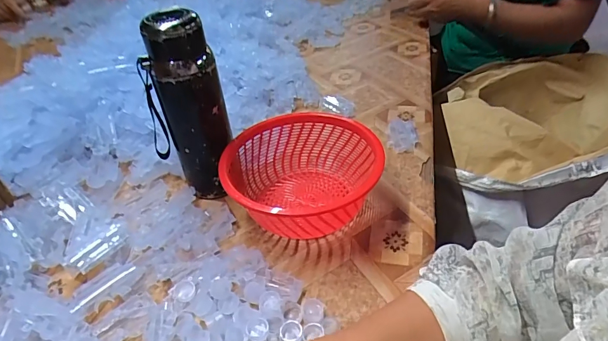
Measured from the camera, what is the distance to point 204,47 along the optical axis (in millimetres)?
445

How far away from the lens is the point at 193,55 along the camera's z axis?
428 millimetres

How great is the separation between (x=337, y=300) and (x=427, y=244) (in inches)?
4.75

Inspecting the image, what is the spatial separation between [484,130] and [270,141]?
0.411m

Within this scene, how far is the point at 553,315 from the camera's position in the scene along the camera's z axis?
0.293m

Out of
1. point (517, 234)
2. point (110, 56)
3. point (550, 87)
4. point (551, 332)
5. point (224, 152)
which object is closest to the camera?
point (551, 332)

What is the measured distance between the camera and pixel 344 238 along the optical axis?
0.464m

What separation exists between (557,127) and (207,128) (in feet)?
2.851

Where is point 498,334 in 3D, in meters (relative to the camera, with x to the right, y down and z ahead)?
(0.156, 0.132, 0.324)

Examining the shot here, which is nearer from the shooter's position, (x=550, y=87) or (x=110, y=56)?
(x=110, y=56)

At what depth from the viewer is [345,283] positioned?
16.48 inches

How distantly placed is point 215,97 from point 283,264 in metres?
0.204

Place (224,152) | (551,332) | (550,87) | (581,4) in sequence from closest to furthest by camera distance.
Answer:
(551,332)
(224,152)
(581,4)
(550,87)

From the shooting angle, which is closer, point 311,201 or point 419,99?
point 311,201

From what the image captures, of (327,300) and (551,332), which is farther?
(327,300)

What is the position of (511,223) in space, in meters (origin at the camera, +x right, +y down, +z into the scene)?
(0.365, 0.093, 0.710)

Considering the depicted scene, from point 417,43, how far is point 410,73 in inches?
5.78

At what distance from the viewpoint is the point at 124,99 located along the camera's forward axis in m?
0.615

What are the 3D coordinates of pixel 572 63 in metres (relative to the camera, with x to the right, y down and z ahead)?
(0.626, -0.249, 0.937)

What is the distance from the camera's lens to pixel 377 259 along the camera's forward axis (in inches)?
17.20

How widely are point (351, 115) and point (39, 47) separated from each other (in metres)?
0.887

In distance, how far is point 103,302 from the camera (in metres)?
0.393

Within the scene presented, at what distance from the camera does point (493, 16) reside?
0.867m
